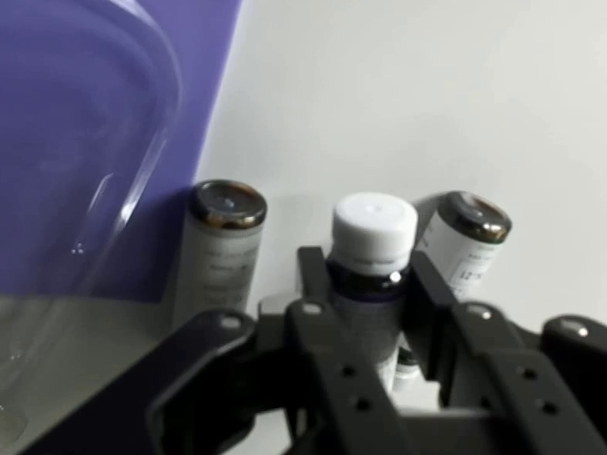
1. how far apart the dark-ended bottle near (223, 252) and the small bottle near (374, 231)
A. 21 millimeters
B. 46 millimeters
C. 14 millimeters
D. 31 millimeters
B
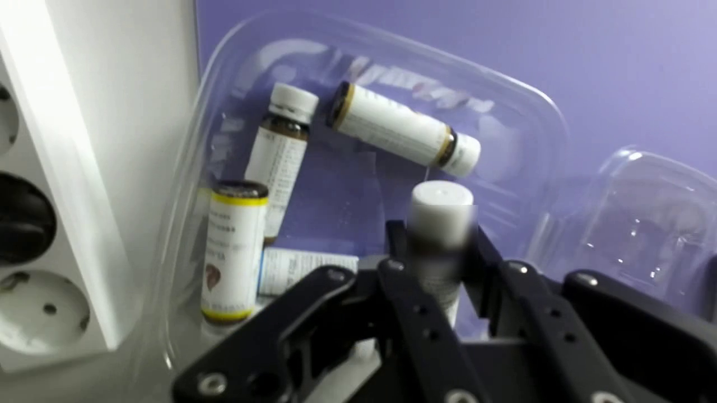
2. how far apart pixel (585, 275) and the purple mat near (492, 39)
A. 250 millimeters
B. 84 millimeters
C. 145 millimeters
C
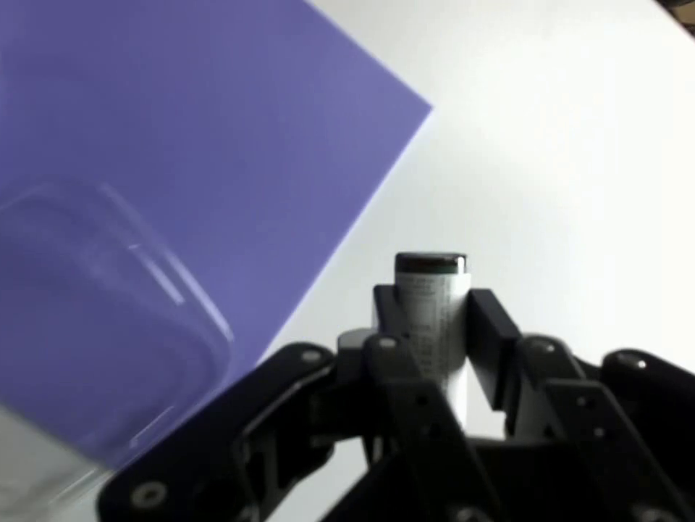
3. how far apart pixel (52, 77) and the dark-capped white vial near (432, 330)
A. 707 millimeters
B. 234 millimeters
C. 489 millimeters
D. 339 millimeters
B
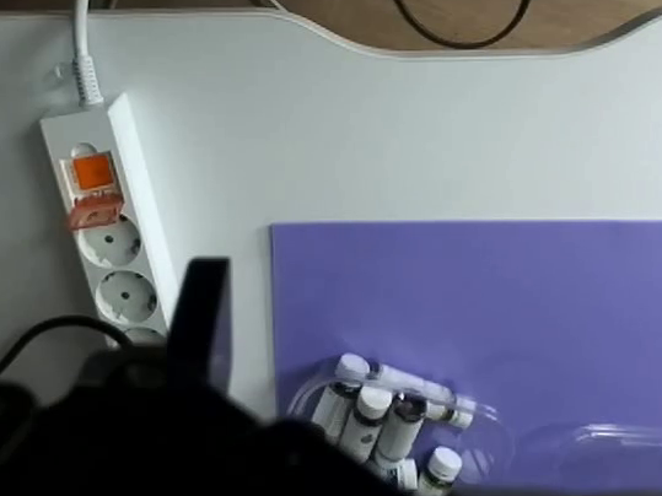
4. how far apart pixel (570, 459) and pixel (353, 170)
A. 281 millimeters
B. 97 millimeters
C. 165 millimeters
A
